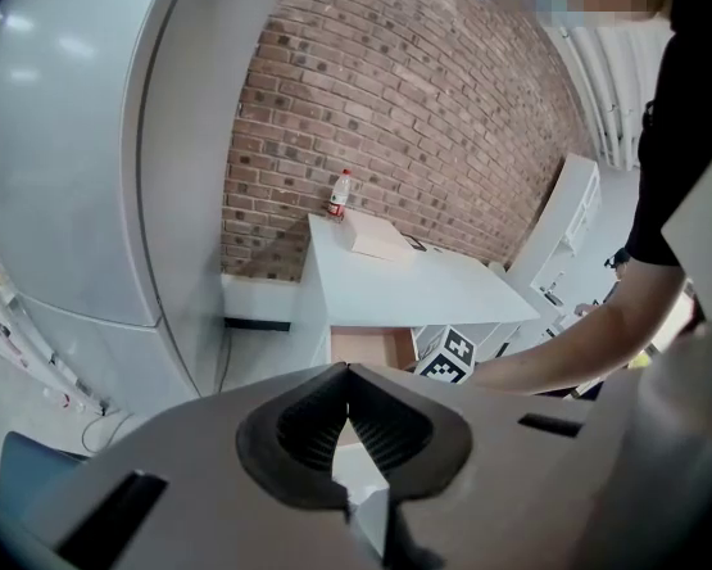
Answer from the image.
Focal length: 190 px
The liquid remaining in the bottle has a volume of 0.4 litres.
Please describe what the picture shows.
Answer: The picture shows a wide-angle view past a dark gripper toward a white cabinet with an open drawer against a brick wall, with a person reaching in from the right.
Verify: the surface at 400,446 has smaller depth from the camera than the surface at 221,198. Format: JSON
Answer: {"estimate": true}
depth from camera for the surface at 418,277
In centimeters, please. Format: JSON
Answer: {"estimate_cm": 67.3}
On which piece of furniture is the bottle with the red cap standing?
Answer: The bottle is standing on the white cabinet.
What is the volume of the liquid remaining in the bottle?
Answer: The volume of the remaining liquid is 0.4 litres.
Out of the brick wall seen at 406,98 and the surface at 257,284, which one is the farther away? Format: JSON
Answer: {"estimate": "surface at 257,284"}
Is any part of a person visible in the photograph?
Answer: Yes, an arm is visible.
